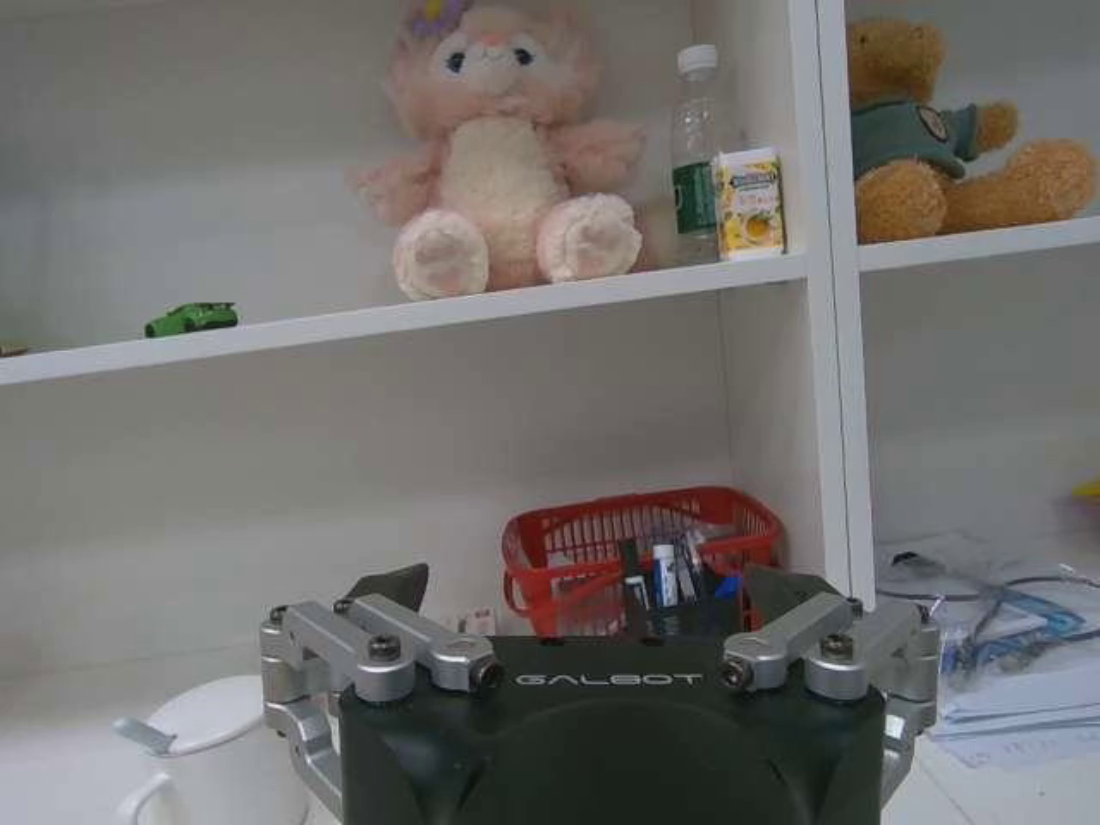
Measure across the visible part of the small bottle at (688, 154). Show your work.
True size ~ 3.6 cm
Edge pixels: (672, 154), (715, 154)
Apparent size = 715 - 672 = 43 px
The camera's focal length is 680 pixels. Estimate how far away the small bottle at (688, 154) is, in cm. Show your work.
Depth = focal length * true size / apparent size = 680 * 3.6 / 43 = 56.9 cm
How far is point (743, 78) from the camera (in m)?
0.551
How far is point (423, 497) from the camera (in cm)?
74.3
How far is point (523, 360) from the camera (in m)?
0.721
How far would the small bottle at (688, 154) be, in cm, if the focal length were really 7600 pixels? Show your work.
Depth = focal length * true size / apparent size = 7600 * 3.6 / 43 = 636.3 cm
